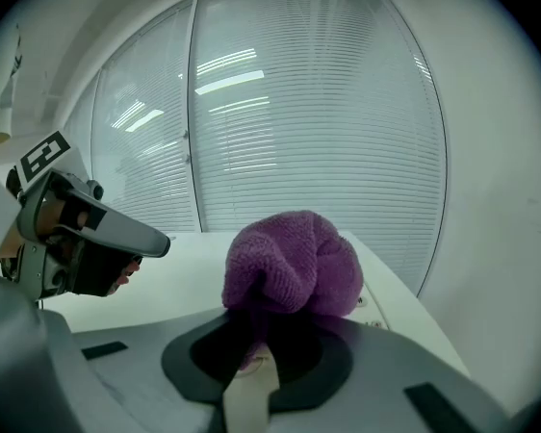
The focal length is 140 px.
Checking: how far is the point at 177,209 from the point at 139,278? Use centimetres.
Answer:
roughly 42.5 centimetres
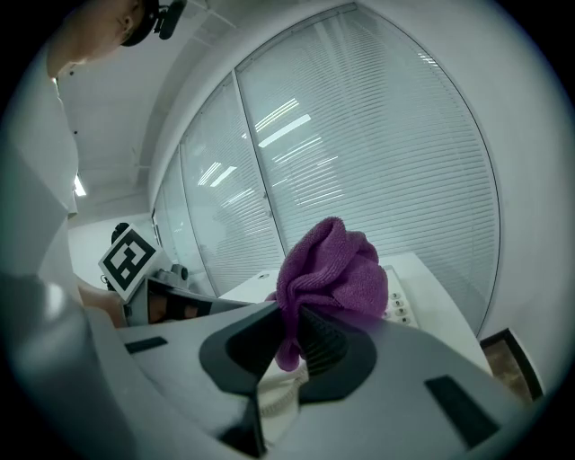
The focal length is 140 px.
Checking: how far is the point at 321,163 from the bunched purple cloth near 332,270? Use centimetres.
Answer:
roughly 61.1 centimetres
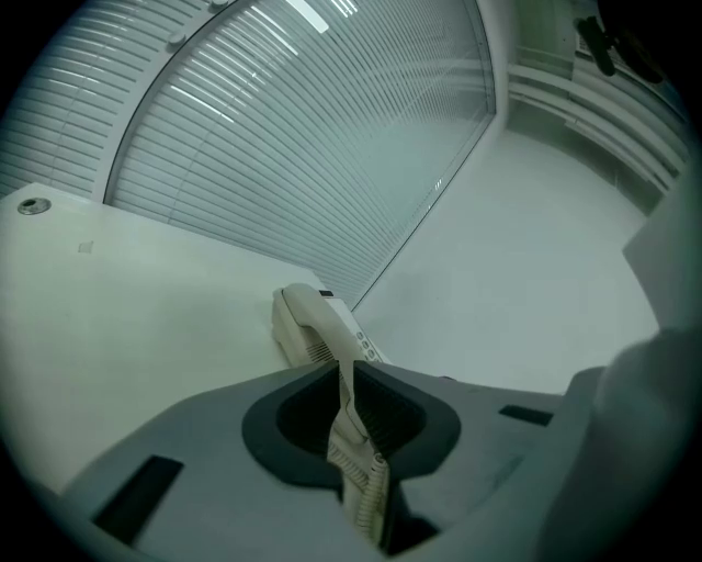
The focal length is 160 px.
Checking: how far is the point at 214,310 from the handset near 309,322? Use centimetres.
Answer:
roughly 14.8 centimetres
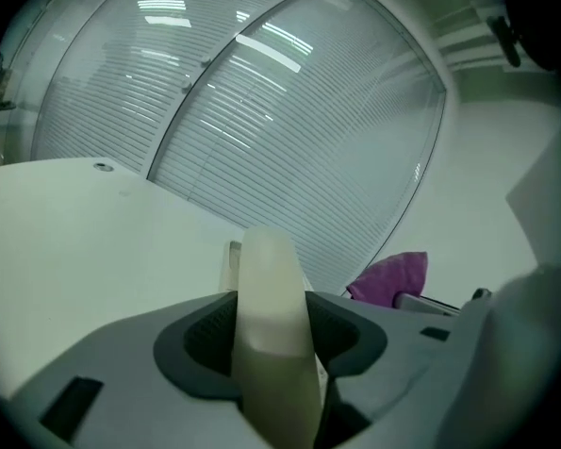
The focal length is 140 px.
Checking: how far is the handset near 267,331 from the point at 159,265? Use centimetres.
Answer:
roughly 20.3 centimetres
